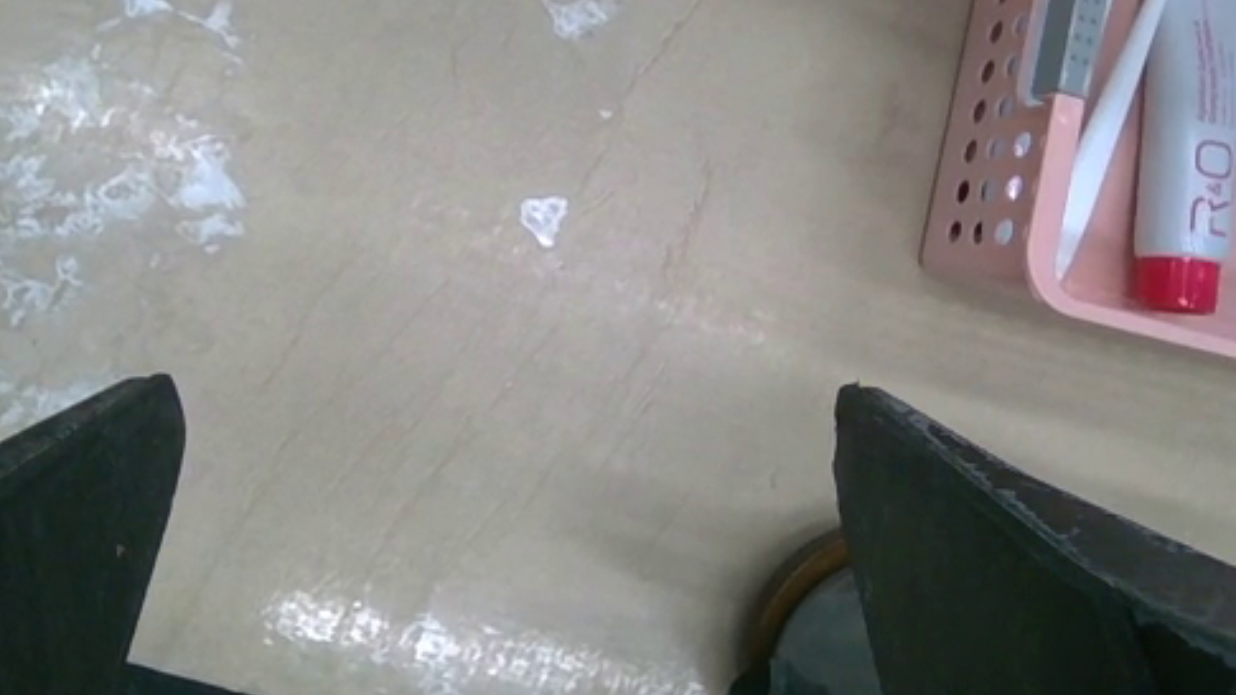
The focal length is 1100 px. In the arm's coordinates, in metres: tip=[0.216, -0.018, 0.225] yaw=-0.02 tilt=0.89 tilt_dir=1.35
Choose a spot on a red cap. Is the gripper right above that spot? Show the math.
Red cap: pixel (1176, 281)
Spot straight below the gripper: (374, 310)
Offset right in the picture ~ 0.292 m
Offset up in the picture ~ 0.011 m
Picture right, in the arm's axes = (cos(yaw), sin(yaw)) = (cos(-0.02), sin(-0.02)) = (1.000, -0.020)
Picture up, in the arm's axes = (-sin(yaw), cos(yaw)) = (0.020, 1.000)
Move = offset right * picture right + offset up * picture up = 0.292 * (1.000, -0.020) + 0.011 * (0.020, 1.000) = (0.292, 0.005) m
Target = tip + move = (0.216, -0.018) + (0.292, 0.005) = (0.508, -0.013) m
Length of the move = sqrt(0.292**2 + 0.005**2) = 0.292 m
Lined up (within 0.02 m)? 0.292 >= 0.02, so no
